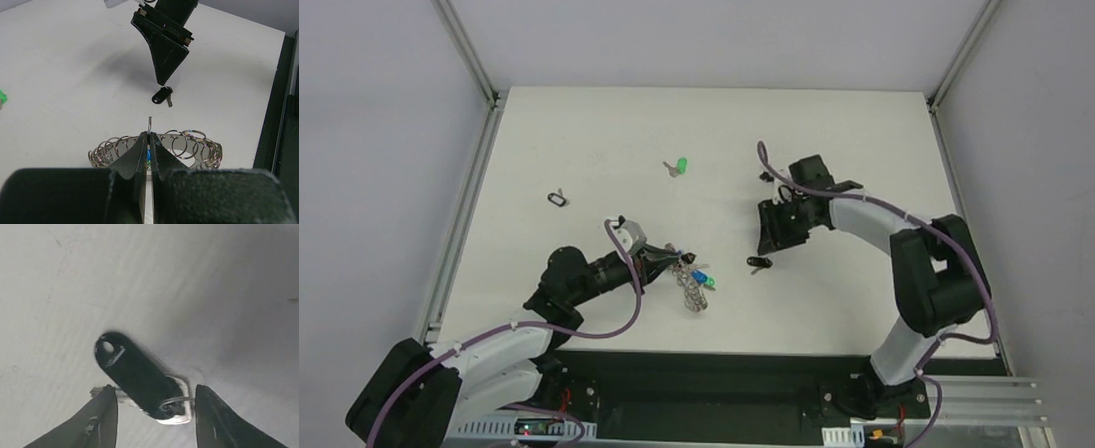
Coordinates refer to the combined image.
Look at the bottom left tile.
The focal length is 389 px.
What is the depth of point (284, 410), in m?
0.155
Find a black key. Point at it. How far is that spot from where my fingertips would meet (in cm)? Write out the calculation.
Where the fingertips would meet: pixel (155, 394), depth ≈ 14.9 cm
Black key: pixel (136, 375), depth ≈ 17.3 cm
Forward = object depth − fingertip depth = 17.3 − 14.9 = 2.4 cm
Right of the fingertips ≈ -0.9 cm
Down from the fingertips ≈ -0.6 cm
Distance = √(forward² + right² + down²) = √(2.4² + (-0.9)² + (-0.6)²) = 2.6 cm
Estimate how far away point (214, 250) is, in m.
0.140
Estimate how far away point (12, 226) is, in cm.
17.1
